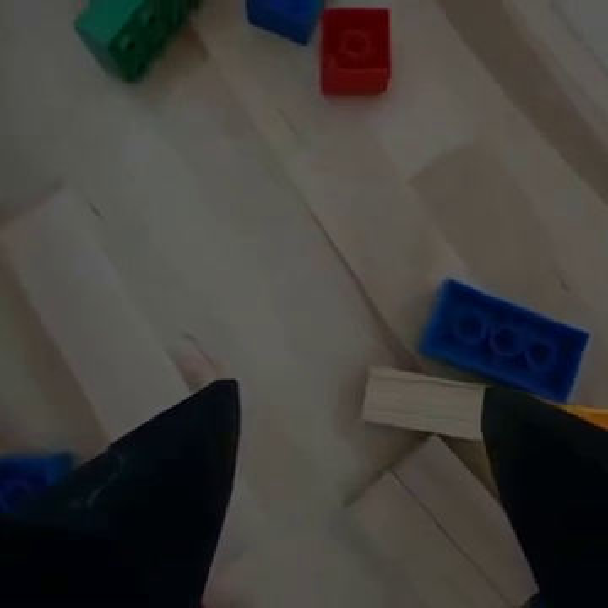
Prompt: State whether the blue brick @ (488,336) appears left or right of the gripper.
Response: Right.

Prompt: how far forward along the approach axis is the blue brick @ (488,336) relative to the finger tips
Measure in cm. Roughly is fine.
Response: 12 cm.

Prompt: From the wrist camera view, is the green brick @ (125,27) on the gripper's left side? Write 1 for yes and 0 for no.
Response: 1

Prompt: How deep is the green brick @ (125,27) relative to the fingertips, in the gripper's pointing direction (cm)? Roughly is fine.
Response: 17 cm.

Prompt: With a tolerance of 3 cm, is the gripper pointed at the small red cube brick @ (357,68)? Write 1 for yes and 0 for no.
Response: 0

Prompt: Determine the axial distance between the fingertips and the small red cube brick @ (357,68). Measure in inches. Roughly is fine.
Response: 7 in.

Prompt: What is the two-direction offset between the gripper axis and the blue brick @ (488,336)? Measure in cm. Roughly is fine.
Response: Right by 6 cm, down by 4 cm.

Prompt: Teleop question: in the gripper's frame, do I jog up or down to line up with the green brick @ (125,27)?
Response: Up.

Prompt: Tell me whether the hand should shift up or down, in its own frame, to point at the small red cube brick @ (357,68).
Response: Up.

